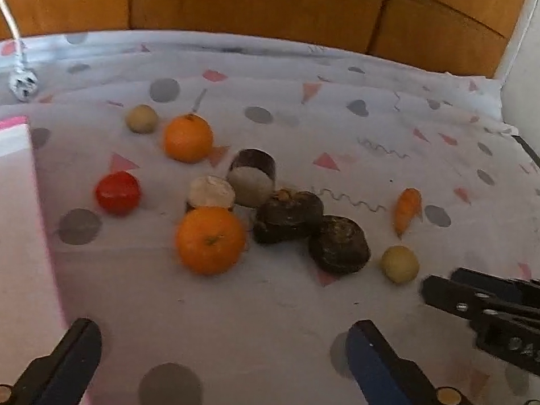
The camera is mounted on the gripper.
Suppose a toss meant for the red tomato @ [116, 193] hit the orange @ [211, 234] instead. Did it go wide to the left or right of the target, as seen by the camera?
Right.
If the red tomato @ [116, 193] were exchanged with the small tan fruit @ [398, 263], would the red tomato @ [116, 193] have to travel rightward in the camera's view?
Yes.
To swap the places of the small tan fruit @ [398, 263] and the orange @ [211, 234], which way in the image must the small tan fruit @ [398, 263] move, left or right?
Left.
